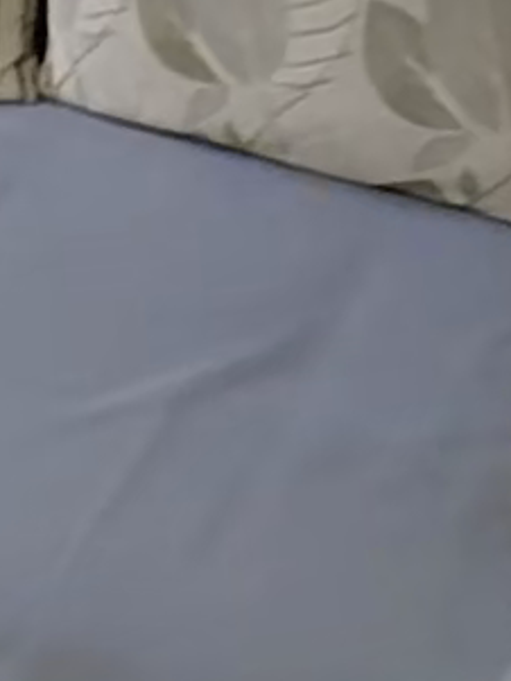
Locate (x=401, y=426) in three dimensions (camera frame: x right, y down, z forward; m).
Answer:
(0.129, 0.076, 1.174)

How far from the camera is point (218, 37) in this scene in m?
1.329

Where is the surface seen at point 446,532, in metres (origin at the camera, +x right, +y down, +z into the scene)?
(0.160, 0.161, 1.112)

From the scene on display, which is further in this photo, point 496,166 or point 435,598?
point 496,166

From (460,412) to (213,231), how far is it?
0.318 m

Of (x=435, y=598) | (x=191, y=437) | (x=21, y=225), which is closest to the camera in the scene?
(x=435, y=598)

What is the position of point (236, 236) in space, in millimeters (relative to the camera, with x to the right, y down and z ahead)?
(-19, -103, 1316)

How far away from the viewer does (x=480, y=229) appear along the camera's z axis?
51.70 inches

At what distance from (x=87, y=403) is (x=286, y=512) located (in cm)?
22.1

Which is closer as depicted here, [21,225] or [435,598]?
[435,598]

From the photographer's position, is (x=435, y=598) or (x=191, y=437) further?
(x=191, y=437)

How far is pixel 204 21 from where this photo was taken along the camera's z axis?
52.31 inches

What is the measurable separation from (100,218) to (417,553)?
488 millimetres

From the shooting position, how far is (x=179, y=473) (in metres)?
1.192

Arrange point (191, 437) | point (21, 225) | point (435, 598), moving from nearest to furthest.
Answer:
point (435, 598) < point (191, 437) < point (21, 225)

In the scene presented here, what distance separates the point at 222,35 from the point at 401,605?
0.592 metres

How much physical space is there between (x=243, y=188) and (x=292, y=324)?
0.182m

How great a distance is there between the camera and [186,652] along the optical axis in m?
1.137

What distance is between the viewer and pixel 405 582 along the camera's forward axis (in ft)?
3.605

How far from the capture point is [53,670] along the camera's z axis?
45.65 inches

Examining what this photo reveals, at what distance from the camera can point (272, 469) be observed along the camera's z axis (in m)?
1.171

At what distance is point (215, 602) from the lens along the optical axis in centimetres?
114.2

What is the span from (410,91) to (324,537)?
0.432 metres
